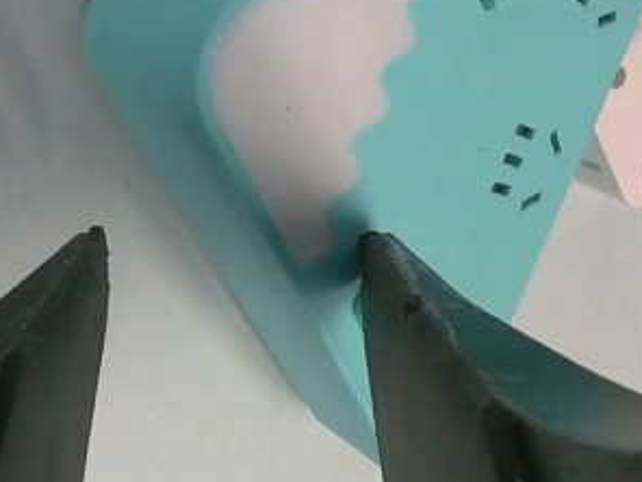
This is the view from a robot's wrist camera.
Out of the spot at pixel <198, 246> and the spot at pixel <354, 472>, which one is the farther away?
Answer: spot at pixel <354, 472>
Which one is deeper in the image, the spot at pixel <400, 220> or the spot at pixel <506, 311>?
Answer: spot at pixel <506, 311>
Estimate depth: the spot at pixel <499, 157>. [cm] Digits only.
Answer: 17.1
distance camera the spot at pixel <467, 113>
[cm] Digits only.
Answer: 15.8
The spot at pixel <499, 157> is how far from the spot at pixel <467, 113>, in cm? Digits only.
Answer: 1.7
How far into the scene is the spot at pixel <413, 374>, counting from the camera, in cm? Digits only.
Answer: 10.5
